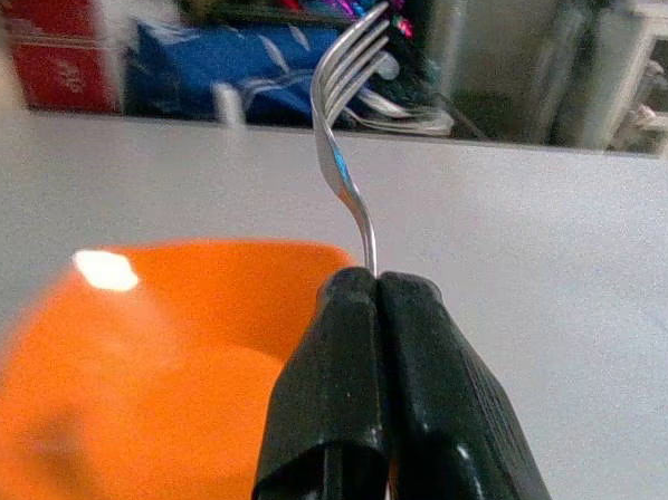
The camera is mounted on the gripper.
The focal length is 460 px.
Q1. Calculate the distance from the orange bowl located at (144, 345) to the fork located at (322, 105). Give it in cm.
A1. 19.6

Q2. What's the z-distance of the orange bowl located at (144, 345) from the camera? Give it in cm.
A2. 26.0

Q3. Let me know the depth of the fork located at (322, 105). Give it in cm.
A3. 12.6

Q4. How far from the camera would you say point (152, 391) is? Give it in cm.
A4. 25.3

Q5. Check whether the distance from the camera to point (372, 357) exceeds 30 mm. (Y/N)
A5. Y.

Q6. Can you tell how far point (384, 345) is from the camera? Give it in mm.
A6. 73

